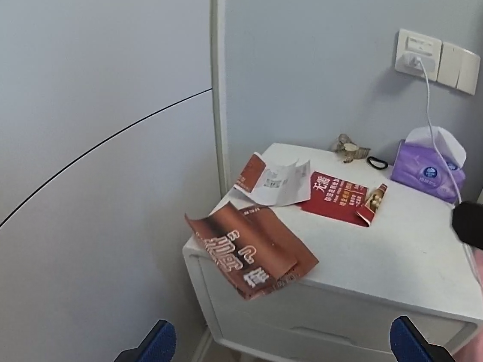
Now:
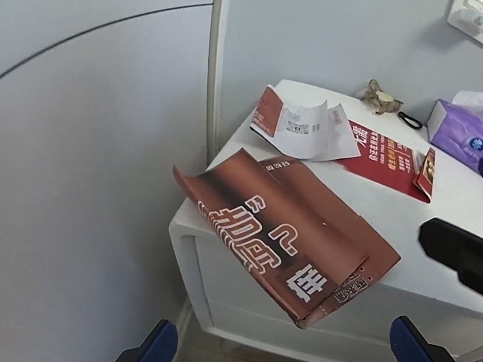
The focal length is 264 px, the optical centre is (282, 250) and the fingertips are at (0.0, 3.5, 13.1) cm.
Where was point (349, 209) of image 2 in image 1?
[292, 235]
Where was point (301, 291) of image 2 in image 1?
[251, 282]
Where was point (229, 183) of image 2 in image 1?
[220, 223]
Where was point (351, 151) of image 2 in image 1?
[304, 197]
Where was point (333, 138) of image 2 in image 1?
[296, 188]
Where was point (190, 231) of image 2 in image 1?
[195, 252]
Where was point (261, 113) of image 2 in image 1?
[244, 176]
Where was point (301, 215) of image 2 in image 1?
[260, 240]
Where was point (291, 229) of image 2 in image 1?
[252, 248]
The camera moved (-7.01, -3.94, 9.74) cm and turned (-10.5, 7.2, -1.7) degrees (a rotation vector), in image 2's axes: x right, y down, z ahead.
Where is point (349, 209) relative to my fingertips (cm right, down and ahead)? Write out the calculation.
In image 1: (292, 235)
Lens distortion: small
Corrected for the turn = (292, 235) rotated by (10.5, -7.2, 1.7) degrees = (260, 185)
Parallax in x = 260 - 349 = -89 px
Pixels from centre = 260 - 282 = -22 px
Depth = (focal length × move right - pixels from centre × move ahead) / parallax = (264 × (-7.01) - (-22) × 9.74) / (-89) = (-1850.64 - (-214.28)) / (-89) = -1636.36 / (-89) = 18.4 cm
Right of the camera ≈ 4.8 cm
Down from the camera ≈ -3.0 cm
From the fingertips = (right, down, depth) - fingertips = (4.8, -3.0, 18.4) - (0.0, 3.5, 13.1) = (4.8, -6.5, 5.3) cm
Between the fingers? no
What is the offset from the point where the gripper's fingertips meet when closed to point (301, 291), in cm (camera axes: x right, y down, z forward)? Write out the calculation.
In image 1: (251, 282)
Lens distortion: small
Corrected for the turn = (251, 282) rotated by (10.5, -7.2, 1.7) degrees = (217, 232)
Parallax in x = 217 - 301 = -84 px
Pixels from centre = 217 - 282 = -65 px
Depth = (focal length × move right - pixels from centre × move ahead) / parallax = (264 × (-7.01) - (-65) × 9.74) / (-84) = (-1850.64 - (-633.1)) / (-84) = -1217.54 / (-84) = 14.5 cm
Right of the camera = (x - centre x) × depth / focal length = (301 - 282) × 14.5 / 264 = 1.0 cm
Down from the camera = (y - centre y) × depth / focal length = (291 - 250) × 14.5 / 264 = 2.3 cm
From the fingertips = (right, down, depth) - fingertips = (1.0, 2.3, 14.5) - (0.0, 3.5, 13.1) = (1.0, -1.2, 1.4) cm
Between the fingers? no
